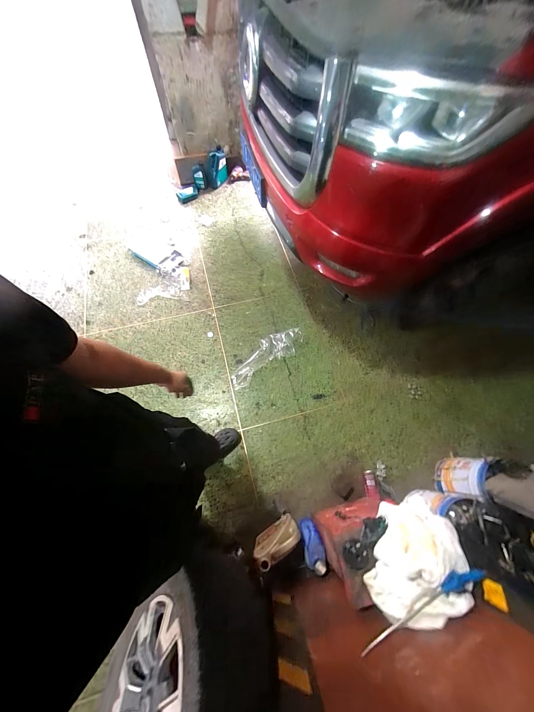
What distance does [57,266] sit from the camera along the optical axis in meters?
1.696

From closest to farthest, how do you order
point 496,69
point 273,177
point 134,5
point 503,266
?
point 496,69 → point 273,177 → point 503,266 → point 134,5

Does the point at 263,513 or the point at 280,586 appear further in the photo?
the point at 263,513

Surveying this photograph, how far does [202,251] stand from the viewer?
182.3 centimetres

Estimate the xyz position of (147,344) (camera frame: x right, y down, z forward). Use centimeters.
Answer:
(-76.1, -7.6, 156.4)

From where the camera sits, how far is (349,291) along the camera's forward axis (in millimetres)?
1565

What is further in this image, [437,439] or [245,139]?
[437,439]

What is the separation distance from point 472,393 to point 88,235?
2804mm

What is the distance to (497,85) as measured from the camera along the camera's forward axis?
22.85 inches

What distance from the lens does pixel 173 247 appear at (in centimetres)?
179.1

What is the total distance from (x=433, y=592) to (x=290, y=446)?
80.0 centimetres

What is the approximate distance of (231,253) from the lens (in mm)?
1830

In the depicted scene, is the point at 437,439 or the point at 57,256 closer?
the point at 437,439

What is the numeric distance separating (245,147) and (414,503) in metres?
1.653

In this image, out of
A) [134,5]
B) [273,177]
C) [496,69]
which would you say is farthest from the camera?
[134,5]

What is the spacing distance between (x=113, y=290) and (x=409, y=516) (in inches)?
78.90

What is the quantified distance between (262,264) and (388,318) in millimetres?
943

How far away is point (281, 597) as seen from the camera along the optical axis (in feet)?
3.056

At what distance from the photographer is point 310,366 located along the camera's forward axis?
1.565 meters

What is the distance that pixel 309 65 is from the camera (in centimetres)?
70.8

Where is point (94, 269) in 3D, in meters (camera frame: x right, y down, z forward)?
(-1.194, -0.597, 1.701)

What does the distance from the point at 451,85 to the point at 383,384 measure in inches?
50.26

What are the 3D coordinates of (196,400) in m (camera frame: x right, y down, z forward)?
(-0.418, 0.263, 1.451)
